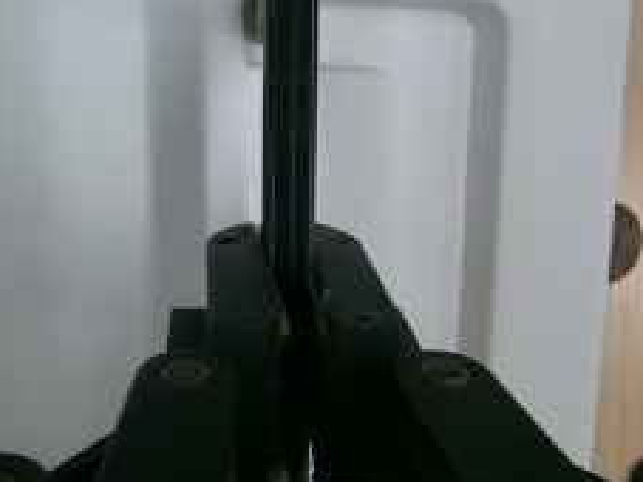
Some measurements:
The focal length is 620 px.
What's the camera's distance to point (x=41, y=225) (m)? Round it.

0.17 m

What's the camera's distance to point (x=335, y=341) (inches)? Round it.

3 in

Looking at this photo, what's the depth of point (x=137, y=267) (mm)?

180 mm

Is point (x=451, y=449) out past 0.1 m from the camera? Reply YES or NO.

NO

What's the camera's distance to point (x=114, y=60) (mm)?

168 mm

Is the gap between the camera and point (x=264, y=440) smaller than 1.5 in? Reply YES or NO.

NO

